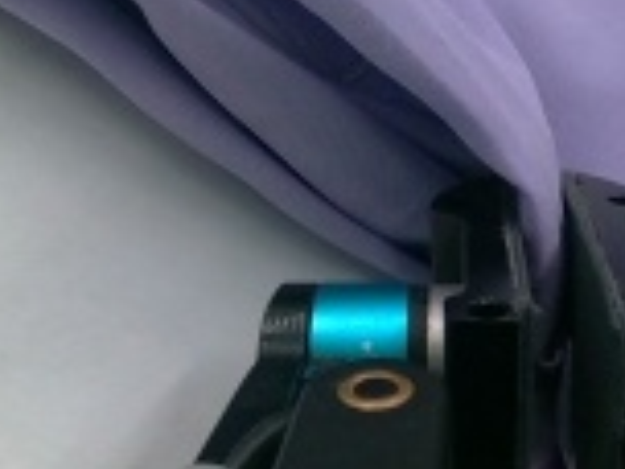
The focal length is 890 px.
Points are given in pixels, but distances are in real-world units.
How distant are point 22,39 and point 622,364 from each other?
0.263 feet

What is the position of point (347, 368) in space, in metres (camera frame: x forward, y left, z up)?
(0.073, -0.003, -0.011)

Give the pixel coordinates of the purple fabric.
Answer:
(553,2)

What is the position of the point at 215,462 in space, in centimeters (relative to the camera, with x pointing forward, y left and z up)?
(7.2, 0.7, -1.8)

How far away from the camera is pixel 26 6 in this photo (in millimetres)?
109

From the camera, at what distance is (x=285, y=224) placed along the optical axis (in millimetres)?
114

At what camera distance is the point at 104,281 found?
11.5 cm

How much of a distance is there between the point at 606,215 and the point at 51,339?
0.066 metres

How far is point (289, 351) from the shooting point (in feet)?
0.269

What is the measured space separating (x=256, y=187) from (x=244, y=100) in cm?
1.0

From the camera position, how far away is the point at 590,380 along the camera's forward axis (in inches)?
3.37

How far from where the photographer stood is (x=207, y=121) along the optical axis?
10.9cm

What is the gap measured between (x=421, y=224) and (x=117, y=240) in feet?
0.118

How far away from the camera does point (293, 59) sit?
0.363ft

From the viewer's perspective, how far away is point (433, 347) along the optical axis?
79 mm
